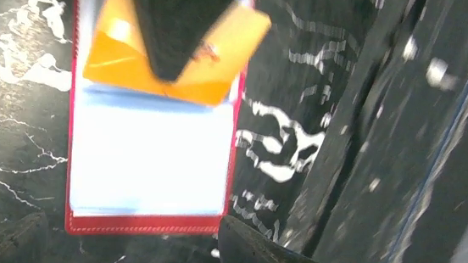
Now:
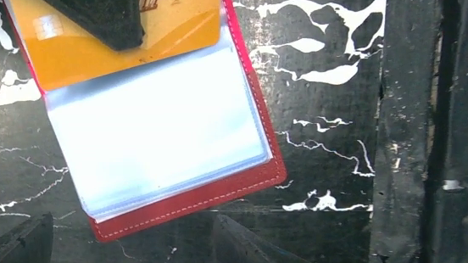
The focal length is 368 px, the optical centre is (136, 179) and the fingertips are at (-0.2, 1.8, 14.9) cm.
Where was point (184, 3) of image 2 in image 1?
[215, 69]
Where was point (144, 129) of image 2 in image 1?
[146, 156]
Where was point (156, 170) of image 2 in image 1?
[141, 191]
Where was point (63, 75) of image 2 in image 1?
[106, 74]
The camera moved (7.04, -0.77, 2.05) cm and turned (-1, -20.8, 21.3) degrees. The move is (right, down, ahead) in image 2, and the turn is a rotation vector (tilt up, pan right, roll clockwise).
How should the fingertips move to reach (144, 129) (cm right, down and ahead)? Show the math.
Match in image 1: (146, 156)
Lens distortion: small
With the camera's turn undone = (146, 156) rotated by (1, 20.8, -21.3) degrees = (273, 119)
Shift in x = 273 - 144 = 129 px
Pixels from centre = 273 - 136 = 137 px
Depth = (focal length * move right - pixels from centre * move ahead) / shift = (368 * 7.04 - 137 * 2.05) / 129 = (2590.72 - 280.85) / 129 = 2309.87 / 129 = 17.9 cm
Right of the camera = (x - centre x) * depth / focal length = (144 - 136) * 17.9 / 368 = 0.4 cm
Down from the camera = (y - centre y) * depth / focal length = (129 - 179) * 17.9 / 368 = -2.4 cm
Offset = (right, down, depth) - fingertips = (0.4, -2.4, 17.9) - (-0.2, 1.8, 14.9) = (0.6, -4.2, 3.0) cm
Between the fingers? no
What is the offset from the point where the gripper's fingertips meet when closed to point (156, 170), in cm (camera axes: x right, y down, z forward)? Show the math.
Match in image 1: (141, 191)
Lens distortion: small
With the camera's turn undone = (141, 191) rotated by (1, 20.8, -21.3) degrees = (281, 156)
Shift in x = 281 - 156 = 125 px
Pixels from centre = 281 - 136 = 145 px
Depth = (focal length * move right - pixels from centre * move ahead) / shift = (368 * 7.04 - 145 * 2.05) / 125 = (2590.72 - 297.25) / 125 = 2293.47 / 125 = 18.3 cm
Right of the camera = (x - centre x) * depth / focal length = (156 - 136) * 18.3 / 368 = 1.0 cm
Down from the camera = (y - centre y) * depth / focal length = (170 - 179) * 18.3 / 368 = -0.4 cm
Offset = (right, down, depth) - fingertips = (1.0, -0.4, 18.3) - (-0.2, 1.8, 14.9) = (1.2, -2.2, 3.4) cm
Between the fingers? no
